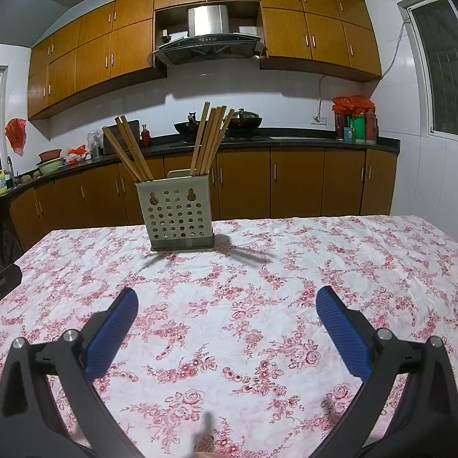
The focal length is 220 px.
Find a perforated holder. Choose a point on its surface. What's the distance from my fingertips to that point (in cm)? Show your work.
Where the fingertips would meet: at (229, 289), depth ~ 12.9 cm
Perforated holder: at (175, 204), depth ~ 38.5 cm
Ahead = object depth - fingertip depth = 38.5 - 12.9 = 25.6 cm
Right of the fingertips ~ -9.6 cm
Down from the fingertips ~ -8.3 cm
Straight-line distance = sqrt(ahead**2 + right**2 + down**2) = sqrt(25.6**2 + (-9.6)**2 + (-8.3)**2) = 28.6 cm
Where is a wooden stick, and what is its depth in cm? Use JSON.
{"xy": [149, 175], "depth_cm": 35.6}
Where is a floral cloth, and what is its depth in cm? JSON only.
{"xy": [228, 363], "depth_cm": 20.1}
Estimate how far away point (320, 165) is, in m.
1.474
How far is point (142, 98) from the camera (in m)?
1.753
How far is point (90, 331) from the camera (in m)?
0.070
